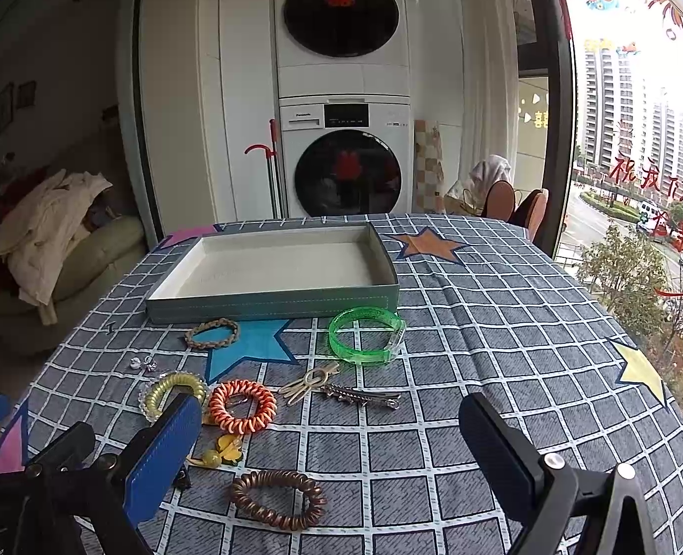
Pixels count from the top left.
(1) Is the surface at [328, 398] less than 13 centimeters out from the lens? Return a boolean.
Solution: False
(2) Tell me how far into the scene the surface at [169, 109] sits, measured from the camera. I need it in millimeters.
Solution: 899 millimeters
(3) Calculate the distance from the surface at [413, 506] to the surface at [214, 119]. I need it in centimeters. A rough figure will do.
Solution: 139 centimeters
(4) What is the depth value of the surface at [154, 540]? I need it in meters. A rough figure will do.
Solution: 0.11 meters
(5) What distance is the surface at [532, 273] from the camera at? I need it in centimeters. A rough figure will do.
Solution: 41 centimeters
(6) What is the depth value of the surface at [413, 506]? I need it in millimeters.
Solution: 145 millimeters
